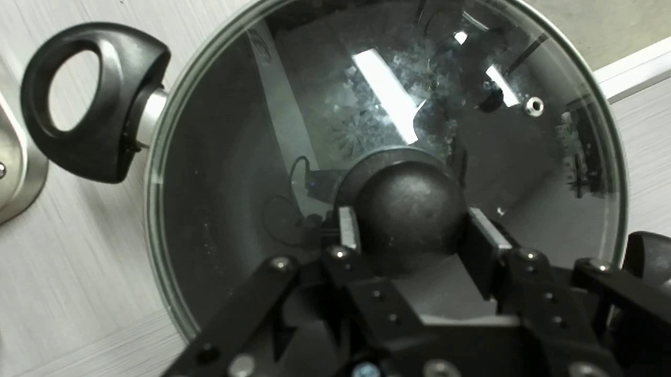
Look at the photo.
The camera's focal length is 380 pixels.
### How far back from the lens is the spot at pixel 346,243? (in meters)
0.134 meters.

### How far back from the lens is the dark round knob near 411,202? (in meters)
0.155 meters.

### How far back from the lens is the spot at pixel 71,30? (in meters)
0.195 meters.

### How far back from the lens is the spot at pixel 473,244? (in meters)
0.155 meters.

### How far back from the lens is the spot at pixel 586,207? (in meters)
0.219 meters.

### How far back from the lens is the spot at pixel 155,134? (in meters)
0.207 meters.

